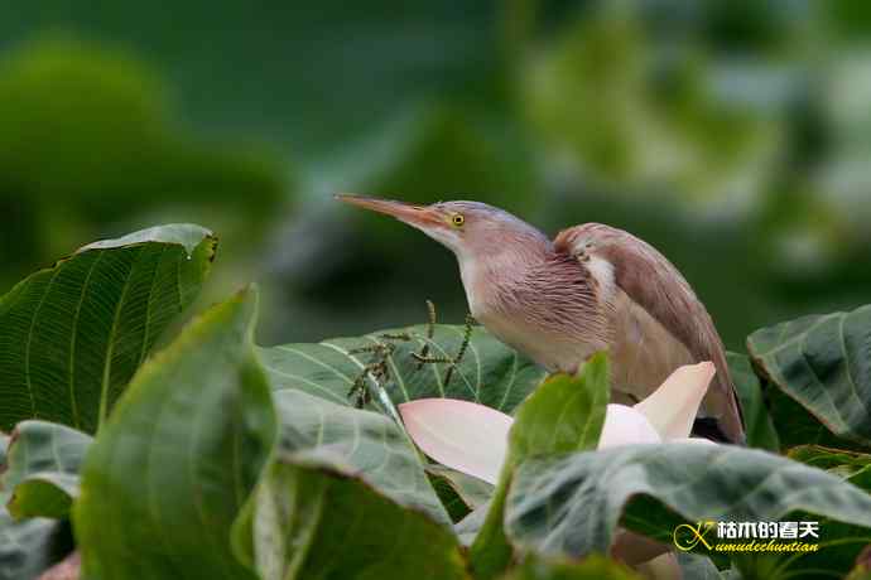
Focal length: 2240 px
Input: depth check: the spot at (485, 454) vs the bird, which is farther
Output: bird
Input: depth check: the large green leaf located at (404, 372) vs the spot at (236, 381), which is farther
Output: large green leaf located at (404, 372)
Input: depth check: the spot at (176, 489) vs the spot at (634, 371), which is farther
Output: spot at (634, 371)
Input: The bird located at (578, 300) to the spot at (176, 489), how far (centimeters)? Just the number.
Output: 44.4
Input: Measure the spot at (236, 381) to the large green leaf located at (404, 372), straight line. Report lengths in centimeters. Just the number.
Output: 28.1
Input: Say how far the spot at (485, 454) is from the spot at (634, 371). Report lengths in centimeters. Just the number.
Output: 31.5
